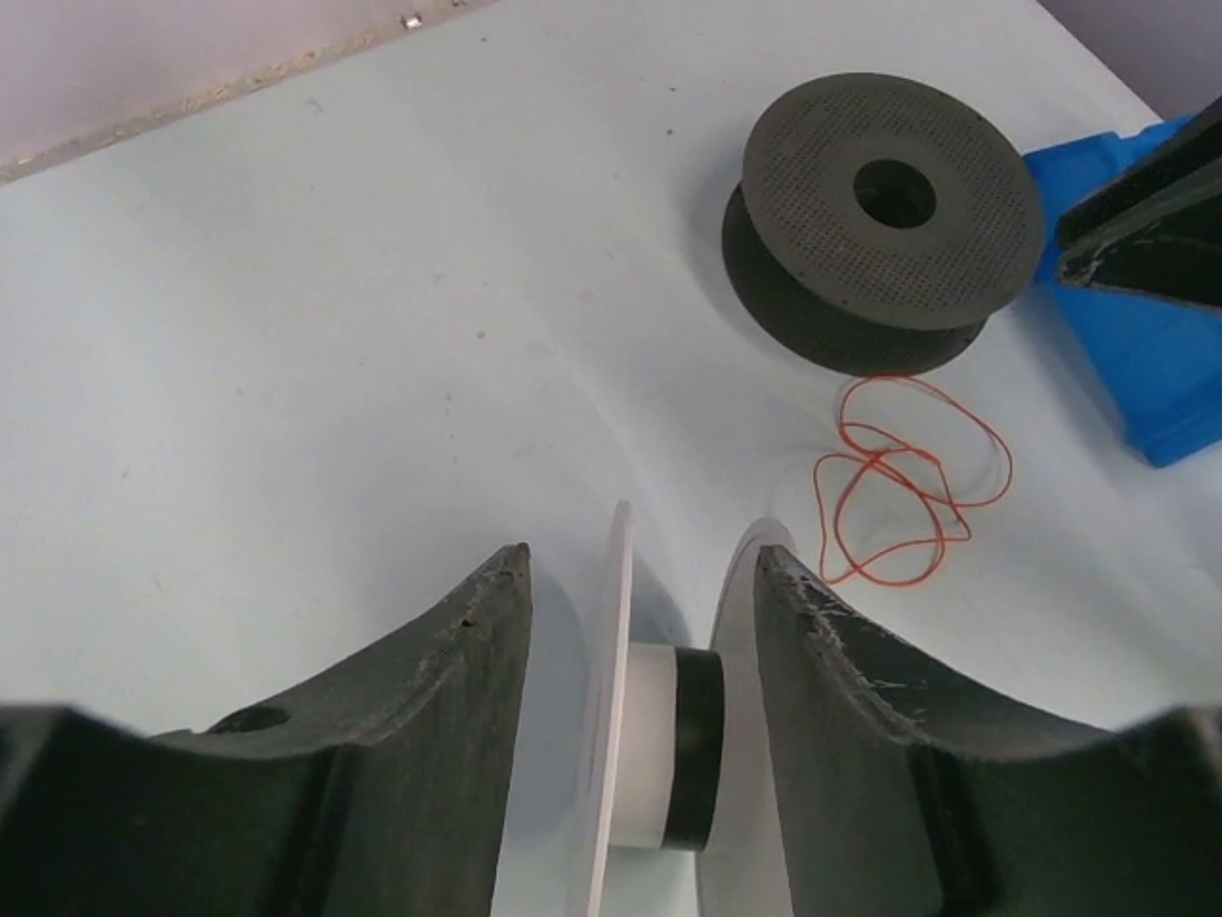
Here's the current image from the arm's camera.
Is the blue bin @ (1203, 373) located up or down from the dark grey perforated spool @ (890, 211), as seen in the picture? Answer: down
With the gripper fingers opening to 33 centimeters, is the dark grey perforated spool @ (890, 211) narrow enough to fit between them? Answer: yes
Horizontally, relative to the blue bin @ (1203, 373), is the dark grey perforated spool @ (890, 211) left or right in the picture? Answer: left
